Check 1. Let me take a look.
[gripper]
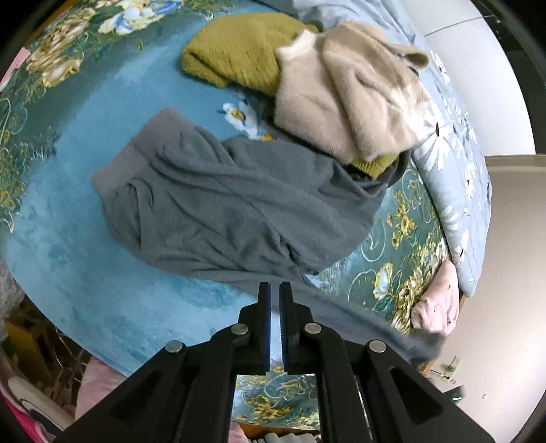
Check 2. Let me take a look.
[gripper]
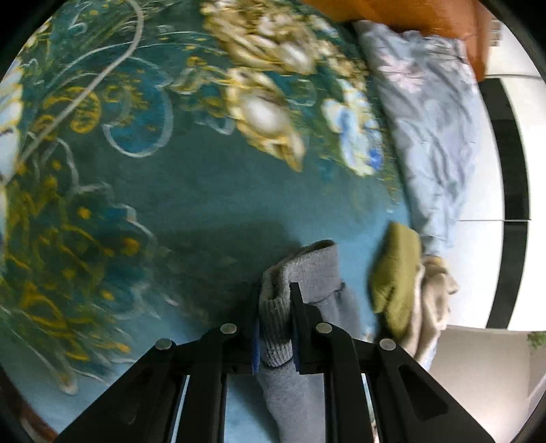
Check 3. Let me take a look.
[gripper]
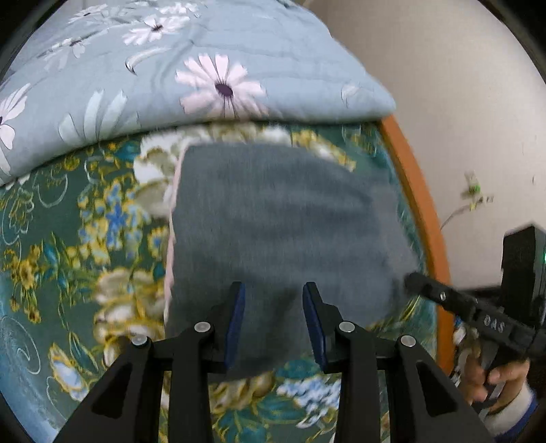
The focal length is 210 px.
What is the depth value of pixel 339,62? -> 321 mm, roughly.
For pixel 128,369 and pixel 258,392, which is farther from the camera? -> Pixel 258,392 is the more distant one.
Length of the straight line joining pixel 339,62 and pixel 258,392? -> Around 597 mm.
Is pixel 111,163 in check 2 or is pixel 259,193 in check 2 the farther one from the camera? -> Looks like pixel 259,193 in check 2.
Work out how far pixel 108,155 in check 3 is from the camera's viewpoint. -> Estimated at 205 mm.
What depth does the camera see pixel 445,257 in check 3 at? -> I'd say 451 mm.
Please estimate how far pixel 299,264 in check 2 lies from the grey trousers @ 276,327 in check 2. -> My estimate is 56 mm.
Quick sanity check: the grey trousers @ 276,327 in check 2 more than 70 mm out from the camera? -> Yes.
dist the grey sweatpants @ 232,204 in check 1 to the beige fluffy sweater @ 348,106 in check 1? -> Just about 210 mm.
